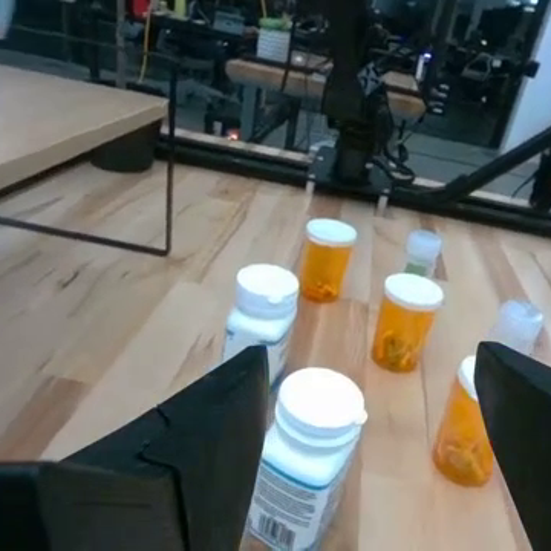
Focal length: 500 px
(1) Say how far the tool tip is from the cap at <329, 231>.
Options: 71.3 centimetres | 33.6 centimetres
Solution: 33.6 centimetres
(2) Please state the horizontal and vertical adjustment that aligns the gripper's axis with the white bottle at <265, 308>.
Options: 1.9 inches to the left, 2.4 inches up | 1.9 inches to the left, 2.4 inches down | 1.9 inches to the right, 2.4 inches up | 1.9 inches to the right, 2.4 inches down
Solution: 1.9 inches to the left, 2.4 inches down
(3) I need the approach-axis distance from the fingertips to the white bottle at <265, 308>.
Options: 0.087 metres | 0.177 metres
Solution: 0.177 metres
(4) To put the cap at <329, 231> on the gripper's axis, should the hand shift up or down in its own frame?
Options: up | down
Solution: down
